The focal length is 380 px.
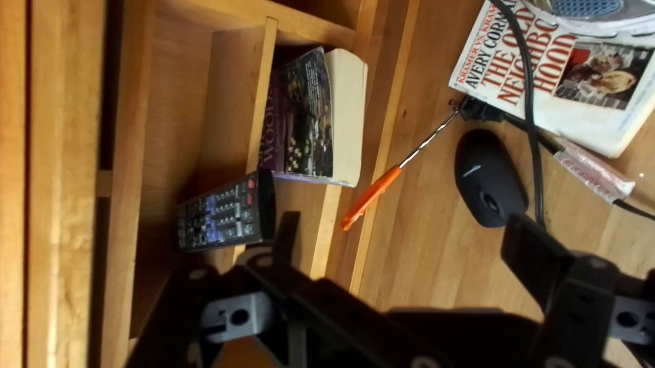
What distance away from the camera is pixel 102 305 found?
281 millimetres

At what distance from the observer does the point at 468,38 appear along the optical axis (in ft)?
1.313

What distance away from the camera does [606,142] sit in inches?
11.74

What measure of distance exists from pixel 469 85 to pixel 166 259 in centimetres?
38.0

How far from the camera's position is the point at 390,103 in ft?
1.659

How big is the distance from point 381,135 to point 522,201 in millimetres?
212

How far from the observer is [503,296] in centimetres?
38.4

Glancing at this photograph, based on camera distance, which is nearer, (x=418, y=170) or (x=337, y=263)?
(x=418, y=170)

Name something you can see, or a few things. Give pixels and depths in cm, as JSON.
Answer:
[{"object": "paperback", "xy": [558, 71], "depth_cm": 32.8}, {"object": "black mouse", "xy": [488, 176], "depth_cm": 36.9}, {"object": "thick book", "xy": [318, 117], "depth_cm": 31.9}]

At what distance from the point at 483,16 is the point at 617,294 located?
0.355 m

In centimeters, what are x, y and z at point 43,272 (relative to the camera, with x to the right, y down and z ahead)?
(-15.8, 4.8, 20.8)

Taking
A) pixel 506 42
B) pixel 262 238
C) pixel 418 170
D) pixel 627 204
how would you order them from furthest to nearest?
pixel 418 170, pixel 506 42, pixel 627 204, pixel 262 238

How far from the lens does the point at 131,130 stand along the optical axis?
0.255 m

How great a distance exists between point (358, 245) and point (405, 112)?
20.1 centimetres

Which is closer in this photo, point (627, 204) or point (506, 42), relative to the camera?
point (627, 204)

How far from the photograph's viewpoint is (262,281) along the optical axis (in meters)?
0.106

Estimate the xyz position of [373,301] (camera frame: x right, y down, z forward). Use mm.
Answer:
(64, 171, 552)

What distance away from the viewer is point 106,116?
9.85 inches
